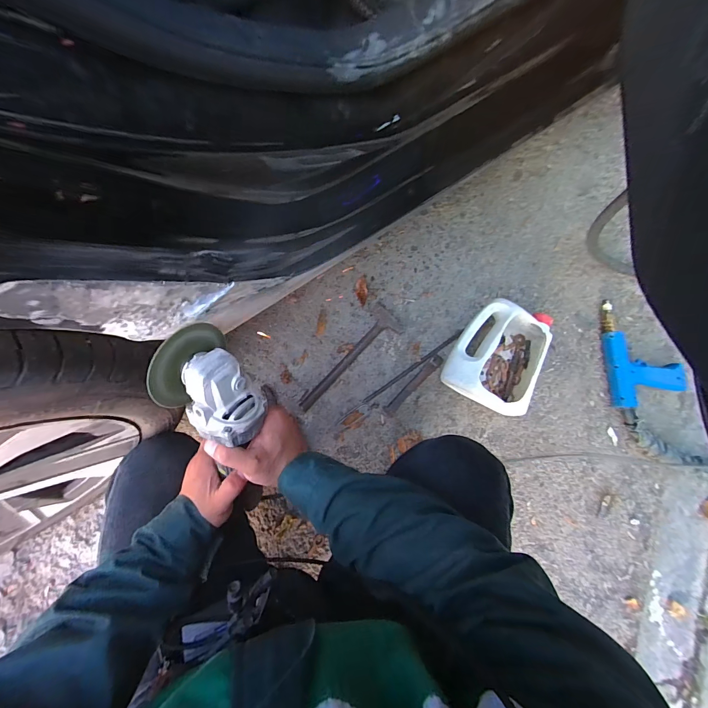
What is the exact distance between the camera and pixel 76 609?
0.994ft

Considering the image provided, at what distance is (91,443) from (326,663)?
0.452 metres

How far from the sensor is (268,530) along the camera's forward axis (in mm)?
692

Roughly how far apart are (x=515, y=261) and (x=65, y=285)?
0.852 metres

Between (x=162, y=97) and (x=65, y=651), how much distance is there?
45.7 centimetres

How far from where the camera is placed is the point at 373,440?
2.408 feet

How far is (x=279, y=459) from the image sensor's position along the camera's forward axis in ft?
1.302

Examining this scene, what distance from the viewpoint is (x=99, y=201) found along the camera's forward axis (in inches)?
10.28

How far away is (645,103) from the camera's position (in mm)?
312

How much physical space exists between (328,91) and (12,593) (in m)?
1.078

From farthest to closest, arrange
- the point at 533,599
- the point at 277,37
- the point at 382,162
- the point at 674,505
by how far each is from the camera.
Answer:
the point at 674,505 → the point at 382,162 → the point at 277,37 → the point at 533,599

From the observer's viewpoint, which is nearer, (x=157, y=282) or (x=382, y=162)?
(x=157, y=282)

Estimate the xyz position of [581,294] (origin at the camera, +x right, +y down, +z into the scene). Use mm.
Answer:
(558, -147, 817)

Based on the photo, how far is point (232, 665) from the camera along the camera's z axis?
0.222 m

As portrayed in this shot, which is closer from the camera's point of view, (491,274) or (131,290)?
(131,290)

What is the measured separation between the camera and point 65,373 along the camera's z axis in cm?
32.1

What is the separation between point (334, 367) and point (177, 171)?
51.8 cm

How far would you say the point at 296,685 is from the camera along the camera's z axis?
0.628ft

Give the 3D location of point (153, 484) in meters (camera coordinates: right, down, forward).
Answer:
(-0.302, 0.197, 0.502)

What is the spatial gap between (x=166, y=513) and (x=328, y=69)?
53.5 centimetres

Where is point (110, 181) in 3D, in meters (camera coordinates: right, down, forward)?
(-0.190, -0.134, 0.259)

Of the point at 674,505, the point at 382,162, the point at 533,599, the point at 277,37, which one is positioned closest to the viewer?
the point at 533,599

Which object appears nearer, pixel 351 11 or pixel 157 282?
pixel 157 282
